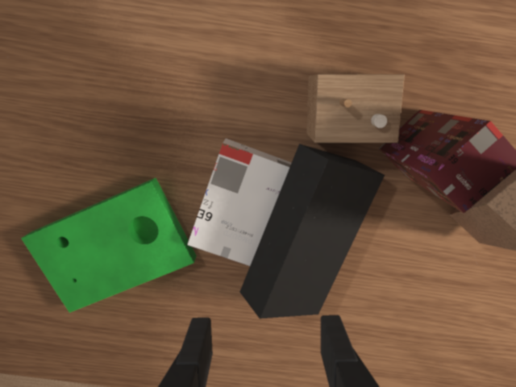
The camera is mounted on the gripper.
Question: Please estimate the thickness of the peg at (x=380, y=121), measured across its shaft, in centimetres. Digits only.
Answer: 1.1

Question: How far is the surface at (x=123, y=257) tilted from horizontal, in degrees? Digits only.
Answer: 0

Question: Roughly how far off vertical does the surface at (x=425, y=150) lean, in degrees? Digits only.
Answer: 0

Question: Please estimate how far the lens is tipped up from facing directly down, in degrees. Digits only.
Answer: 16

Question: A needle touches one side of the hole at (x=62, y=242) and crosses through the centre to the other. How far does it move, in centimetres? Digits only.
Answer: 1.4

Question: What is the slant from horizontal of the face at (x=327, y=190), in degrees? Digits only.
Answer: 32

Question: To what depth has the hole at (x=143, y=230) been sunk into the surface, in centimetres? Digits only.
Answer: 1.7

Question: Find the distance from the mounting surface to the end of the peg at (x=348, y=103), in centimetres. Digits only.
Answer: 2.1

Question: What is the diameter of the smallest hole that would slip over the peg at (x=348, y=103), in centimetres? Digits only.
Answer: 0.7

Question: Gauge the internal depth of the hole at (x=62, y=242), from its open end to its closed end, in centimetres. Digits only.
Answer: 1.8

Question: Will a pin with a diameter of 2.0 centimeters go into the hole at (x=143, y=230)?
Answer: Yes.

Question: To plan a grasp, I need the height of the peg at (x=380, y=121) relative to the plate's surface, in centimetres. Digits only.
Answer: 1.0

